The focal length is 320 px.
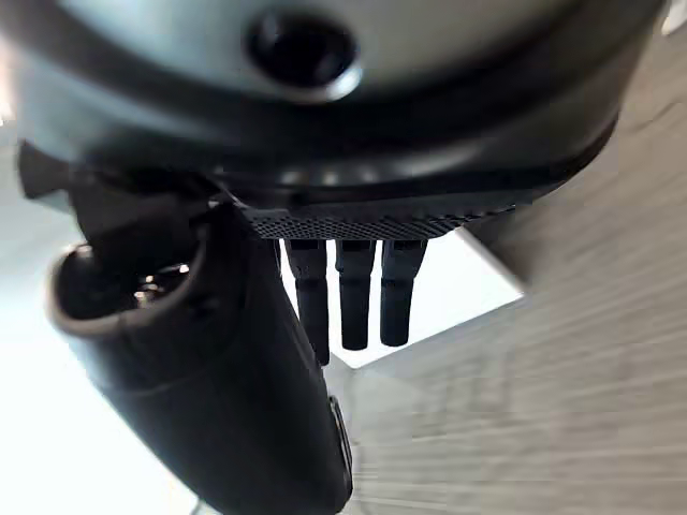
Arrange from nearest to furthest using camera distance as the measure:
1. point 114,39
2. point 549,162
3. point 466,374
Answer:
point 114,39 < point 549,162 < point 466,374

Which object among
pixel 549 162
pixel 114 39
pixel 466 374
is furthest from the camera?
pixel 466 374

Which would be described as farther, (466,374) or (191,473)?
(466,374)

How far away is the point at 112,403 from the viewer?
0.190ft

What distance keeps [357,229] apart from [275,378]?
42 millimetres

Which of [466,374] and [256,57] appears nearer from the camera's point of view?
[256,57]

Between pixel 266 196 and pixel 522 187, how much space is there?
1.97 inches

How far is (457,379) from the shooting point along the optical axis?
627mm

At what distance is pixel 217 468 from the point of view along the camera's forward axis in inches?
2.60

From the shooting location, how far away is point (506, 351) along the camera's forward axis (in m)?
0.57

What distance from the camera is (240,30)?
0.04 m

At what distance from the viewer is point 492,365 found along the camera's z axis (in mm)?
582

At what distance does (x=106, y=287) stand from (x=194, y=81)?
0.04m

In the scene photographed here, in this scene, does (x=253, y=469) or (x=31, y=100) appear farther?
(x=253, y=469)

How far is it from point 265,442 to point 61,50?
0.07 m

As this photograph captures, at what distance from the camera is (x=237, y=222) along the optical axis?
0.06 m

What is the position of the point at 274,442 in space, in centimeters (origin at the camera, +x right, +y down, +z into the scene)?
(-1.5, 3.8, 7.0)

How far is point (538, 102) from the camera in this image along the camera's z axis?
2.02 inches

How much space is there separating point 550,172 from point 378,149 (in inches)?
1.37

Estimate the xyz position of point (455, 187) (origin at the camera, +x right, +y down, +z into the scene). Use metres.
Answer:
(0.022, -0.016, 0.063)

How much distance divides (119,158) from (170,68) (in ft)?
0.06

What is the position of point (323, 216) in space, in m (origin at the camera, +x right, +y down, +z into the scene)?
(-0.004, -0.012, 0.074)

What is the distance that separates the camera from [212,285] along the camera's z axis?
0.06 metres
